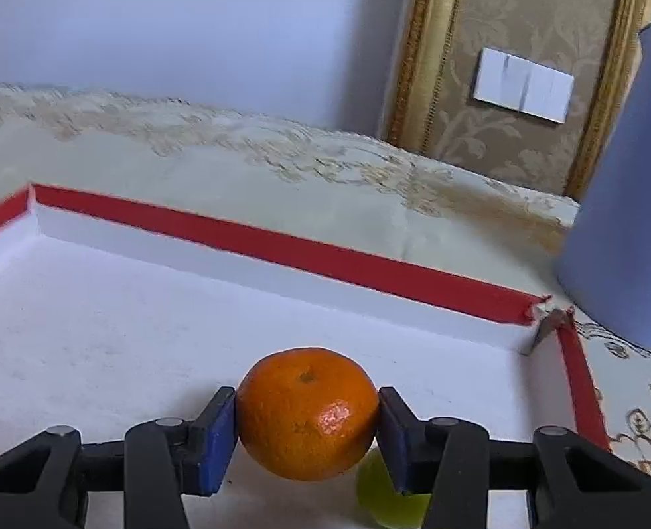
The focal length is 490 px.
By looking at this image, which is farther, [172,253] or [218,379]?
[172,253]

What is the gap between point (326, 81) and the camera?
2.754ft

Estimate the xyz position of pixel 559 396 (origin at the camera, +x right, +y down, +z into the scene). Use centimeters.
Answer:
(10.8, 6.0, 20.6)

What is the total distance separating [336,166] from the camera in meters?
0.471

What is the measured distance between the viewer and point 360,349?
0.237 m

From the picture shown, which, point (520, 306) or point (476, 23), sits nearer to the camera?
point (520, 306)

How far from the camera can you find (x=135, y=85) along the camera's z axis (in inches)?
33.01

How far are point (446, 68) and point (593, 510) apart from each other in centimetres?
78.2

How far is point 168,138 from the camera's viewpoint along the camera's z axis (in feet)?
1.520

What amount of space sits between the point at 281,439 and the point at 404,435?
34 millimetres

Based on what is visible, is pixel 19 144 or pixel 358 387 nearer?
pixel 358 387

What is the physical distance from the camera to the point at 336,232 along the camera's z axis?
35.2 cm

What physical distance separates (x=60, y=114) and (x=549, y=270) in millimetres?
526

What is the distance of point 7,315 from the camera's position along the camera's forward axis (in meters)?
0.209

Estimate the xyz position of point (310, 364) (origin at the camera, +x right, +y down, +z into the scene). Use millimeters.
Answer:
(-4, 27, 132)

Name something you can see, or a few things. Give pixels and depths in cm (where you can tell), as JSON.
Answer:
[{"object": "orange mandarin", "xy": [307, 412], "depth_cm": 12.0}, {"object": "green tomato", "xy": [389, 492]}, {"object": "red box", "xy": [286, 249], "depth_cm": 25.7}]

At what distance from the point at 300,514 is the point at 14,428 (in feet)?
0.374

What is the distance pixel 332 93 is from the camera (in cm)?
84.8
